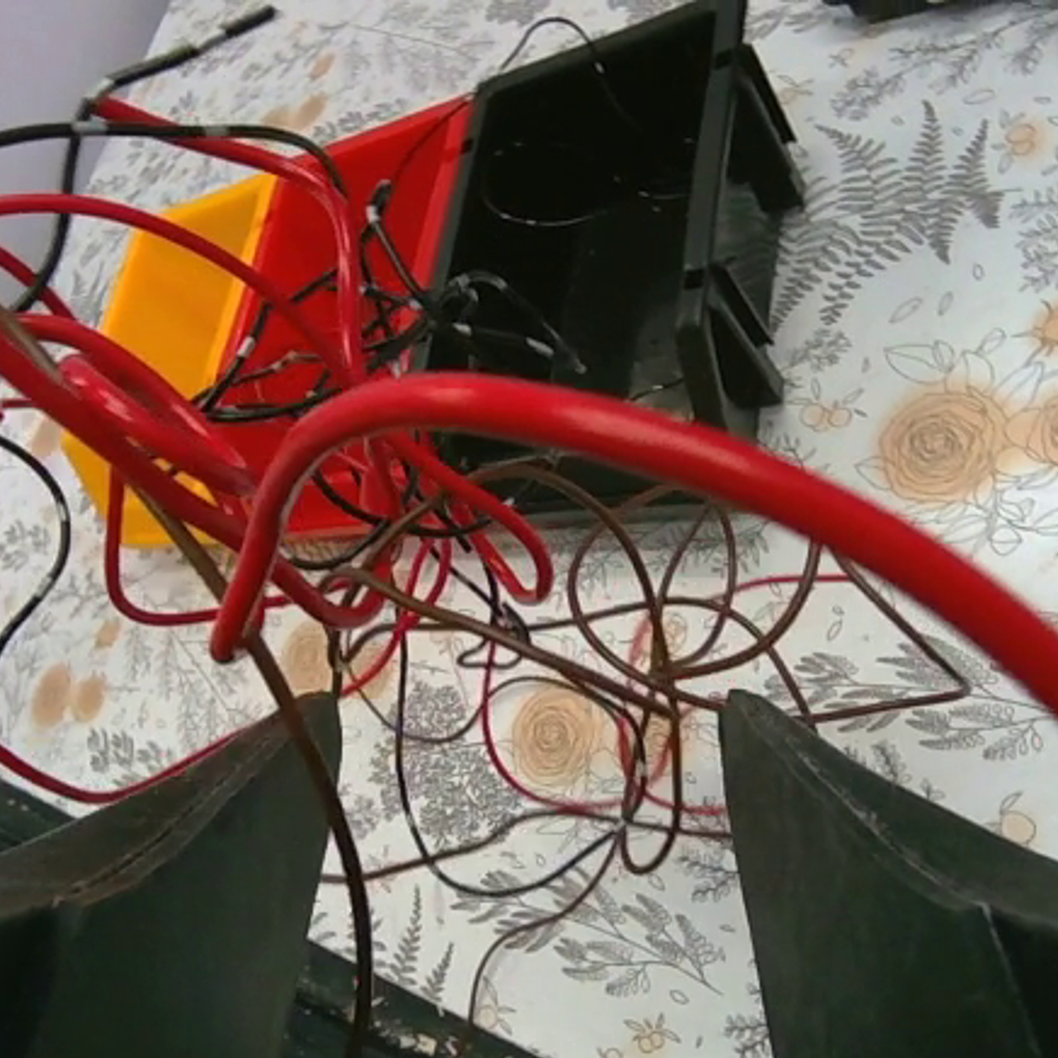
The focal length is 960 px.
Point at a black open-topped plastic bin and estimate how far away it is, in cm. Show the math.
Position in the image: (624, 188)
Edge pixels: (458, 181), (781, 223)
Apparent span = √((781 - 458)² + (223 - 181)²) = 326 px
Actual span ≈ 12.8 cm
Distance = focal length · actual span / apparent span = 960 · 12.8 / 326 = 37.7 cm
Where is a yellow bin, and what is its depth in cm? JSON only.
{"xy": [173, 309], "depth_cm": 53.7}
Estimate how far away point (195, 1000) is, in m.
0.088
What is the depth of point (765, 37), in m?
0.426
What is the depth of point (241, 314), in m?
0.436
